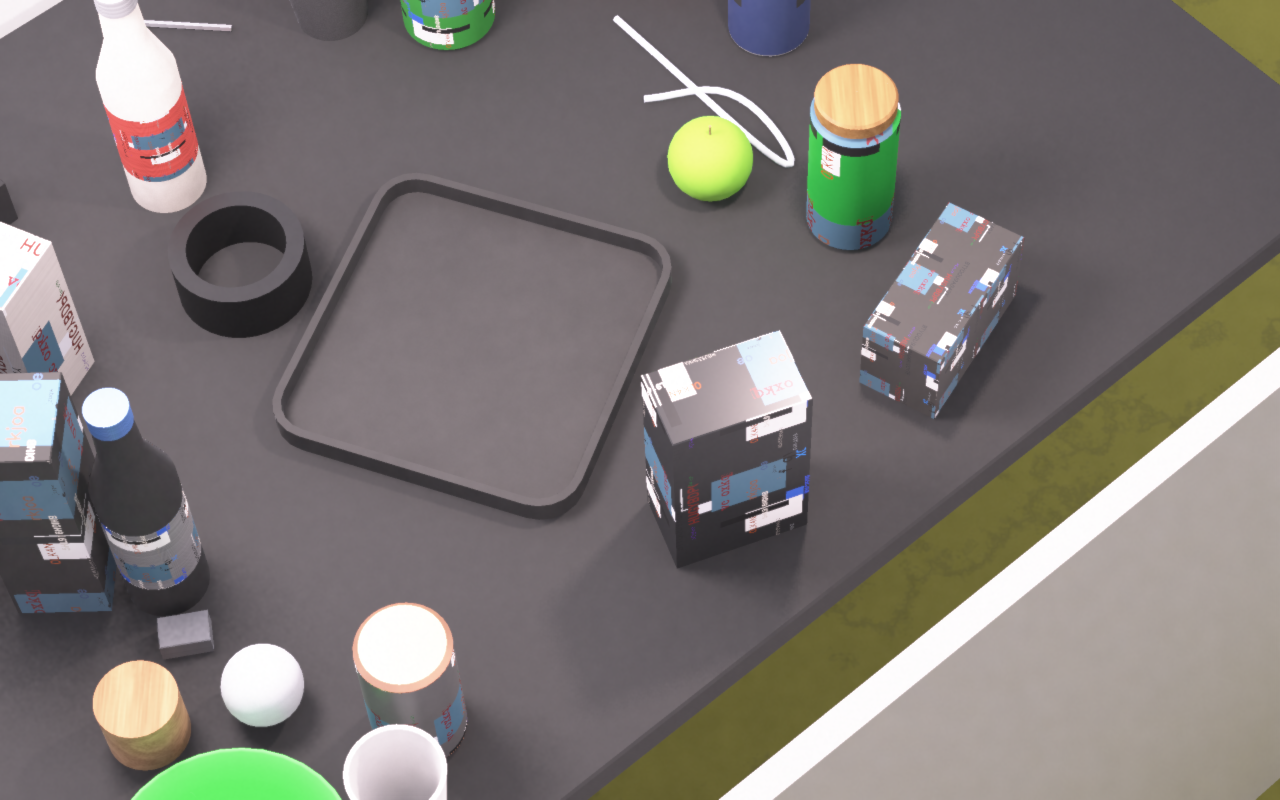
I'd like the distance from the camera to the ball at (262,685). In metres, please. Maybe 1.84 m.
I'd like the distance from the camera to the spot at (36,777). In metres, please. Maybe 1.86 m.
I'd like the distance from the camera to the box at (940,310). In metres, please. Maybe 1.96 m.
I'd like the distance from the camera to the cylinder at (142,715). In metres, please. Maybe 1.83 m.
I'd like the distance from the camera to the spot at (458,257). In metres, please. Maybe 2.08 m.
